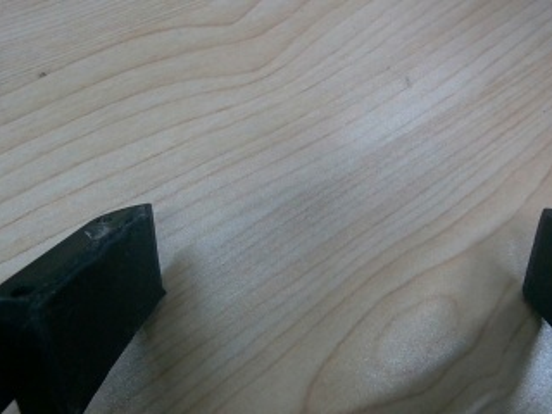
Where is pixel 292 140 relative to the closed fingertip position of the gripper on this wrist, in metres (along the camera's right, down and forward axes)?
(-0.014, -0.028, 0.002)

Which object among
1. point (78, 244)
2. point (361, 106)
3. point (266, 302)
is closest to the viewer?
point (78, 244)

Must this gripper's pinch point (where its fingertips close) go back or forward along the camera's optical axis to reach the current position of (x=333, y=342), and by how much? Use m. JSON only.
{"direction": "back", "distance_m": 0.023}

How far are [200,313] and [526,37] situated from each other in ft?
0.466

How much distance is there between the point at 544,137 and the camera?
0.354 ft

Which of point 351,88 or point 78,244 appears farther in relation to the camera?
point 351,88

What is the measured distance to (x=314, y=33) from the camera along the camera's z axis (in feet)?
0.436

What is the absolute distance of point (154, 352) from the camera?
9.2 centimetres

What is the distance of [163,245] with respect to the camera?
0.339 feet

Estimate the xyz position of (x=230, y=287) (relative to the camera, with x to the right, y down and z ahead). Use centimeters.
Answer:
(-1.1, 2.1, 9.7)

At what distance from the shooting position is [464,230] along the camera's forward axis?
9.8cm

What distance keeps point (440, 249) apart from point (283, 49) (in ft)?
0.280

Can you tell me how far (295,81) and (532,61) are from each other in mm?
82

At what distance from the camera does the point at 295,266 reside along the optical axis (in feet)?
0.321

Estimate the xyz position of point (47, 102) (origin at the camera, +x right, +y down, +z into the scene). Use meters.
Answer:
(-0.074, -0.034, 0.128)

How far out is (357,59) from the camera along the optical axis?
0.126 metres

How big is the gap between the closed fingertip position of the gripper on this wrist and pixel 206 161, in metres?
0.045

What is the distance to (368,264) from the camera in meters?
0.096

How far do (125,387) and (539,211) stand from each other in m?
0.116

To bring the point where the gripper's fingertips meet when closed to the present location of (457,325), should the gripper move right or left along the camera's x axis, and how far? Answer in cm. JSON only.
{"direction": "right", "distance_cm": 2.5}

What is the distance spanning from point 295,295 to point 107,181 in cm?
6.4

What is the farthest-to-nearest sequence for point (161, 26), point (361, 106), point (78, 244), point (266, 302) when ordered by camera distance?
point (161, 26) > point (361, 106) > point (266, 302) > point (78, 244)

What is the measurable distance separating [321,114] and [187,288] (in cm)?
6.5

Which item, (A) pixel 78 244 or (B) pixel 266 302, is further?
(B) pixel 266 302

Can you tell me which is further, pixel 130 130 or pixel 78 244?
pixel 130 130

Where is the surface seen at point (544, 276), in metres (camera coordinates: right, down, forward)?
(0.057, 0.015, 0.074)

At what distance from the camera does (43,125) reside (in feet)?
0.406
